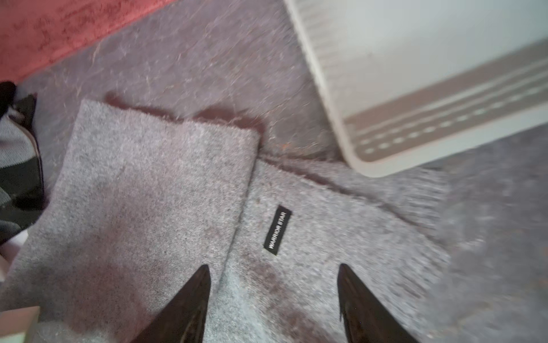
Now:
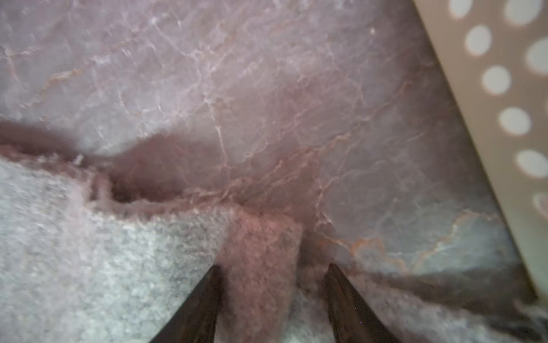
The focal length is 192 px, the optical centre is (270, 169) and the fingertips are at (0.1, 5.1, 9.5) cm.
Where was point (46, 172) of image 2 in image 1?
[166, 121]
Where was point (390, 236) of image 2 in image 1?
[296, 141]
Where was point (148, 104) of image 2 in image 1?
[206, 96]
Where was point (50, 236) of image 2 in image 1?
[169, 142]
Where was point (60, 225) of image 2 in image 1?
[173, 138]
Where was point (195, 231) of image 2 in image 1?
[217, 132]
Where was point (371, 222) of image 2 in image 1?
[289, 136]
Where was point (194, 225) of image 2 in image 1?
[217, 130]
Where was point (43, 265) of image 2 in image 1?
[166, 152]
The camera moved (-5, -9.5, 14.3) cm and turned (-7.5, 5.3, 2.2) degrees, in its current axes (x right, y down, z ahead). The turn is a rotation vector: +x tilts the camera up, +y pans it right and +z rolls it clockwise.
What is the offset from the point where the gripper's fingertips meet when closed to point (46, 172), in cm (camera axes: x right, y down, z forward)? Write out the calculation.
In image 1: (166, 121)
Lens distortion: small
With the camera's turn undone = (166, 121) rotated by (7.5, -5.3, -2.2) degrees = (134, 94)
Disparity in x = 134 - 46 = 88 px
Pixels from centre = 134 - 270 = -136 px
Depth = (focal length × move right - pixels from centre × move ahead) / disparity = (192 × (-5) - (-136) × 14.3) / 88 = (-960 - (-1944.8)) / 88 = 984.8 / 88 = 11.2 cm
Right of the camera = (x - centre x) × depth / focal length = (46 - 270) × 11.2 / 192 = -13.1 cm
Down from the camera = (y - centre y) × depth / focal length = (172 - 169) × 11.2 / 192 = 0.2 cm
Offset = (right, down, depth) - fingertips = (-13.1, 0.2, 11.2) - (0.1, 5.1, 9.5) = (-13.2, -4.9, 1.7) cm
Would the fingertips close on that exact spot? no
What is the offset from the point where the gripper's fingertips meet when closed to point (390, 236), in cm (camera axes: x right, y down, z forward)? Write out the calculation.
In image 1: (296, 141)
Lens distortion: small, but non-square pixels can throw off triangulation
Depth ≈ 9.4 cm
Right of the camera ≈ 5.8 cm
Down from the camera ≈ 3.0 cm
Offset = (right, down, depth) - fingertips = (5.8, 3.0, 9.4) - (0.1, 5.1, 9.5) = (5.7, -2.1, -0.1) cm
Would the fingertips close on that exact spot? no
